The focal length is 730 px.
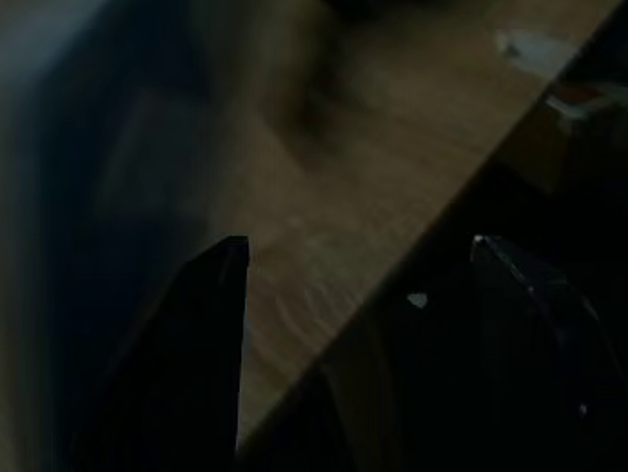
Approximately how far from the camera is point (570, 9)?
0.36 meters

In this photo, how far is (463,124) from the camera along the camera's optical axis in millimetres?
276

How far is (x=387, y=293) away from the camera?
8.45 inches

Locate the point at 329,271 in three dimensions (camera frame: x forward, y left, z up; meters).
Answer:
(0.214, -0.004, -0.010)

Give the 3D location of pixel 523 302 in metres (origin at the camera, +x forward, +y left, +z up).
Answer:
(0.089, -0.025, -0.008)

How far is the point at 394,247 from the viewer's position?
22.3 cm

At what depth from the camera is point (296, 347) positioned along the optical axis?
0.628 feet

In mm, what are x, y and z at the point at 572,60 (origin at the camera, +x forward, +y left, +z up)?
(328, -117, 80)

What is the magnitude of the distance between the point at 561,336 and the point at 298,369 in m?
0.11

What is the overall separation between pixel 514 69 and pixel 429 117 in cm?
6.2

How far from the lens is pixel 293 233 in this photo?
0.23 meters

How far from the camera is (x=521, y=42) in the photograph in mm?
331

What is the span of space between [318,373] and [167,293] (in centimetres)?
10.5

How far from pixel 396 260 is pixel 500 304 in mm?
121

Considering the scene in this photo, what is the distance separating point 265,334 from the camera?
0.636 ft

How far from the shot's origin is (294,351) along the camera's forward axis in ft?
0.62
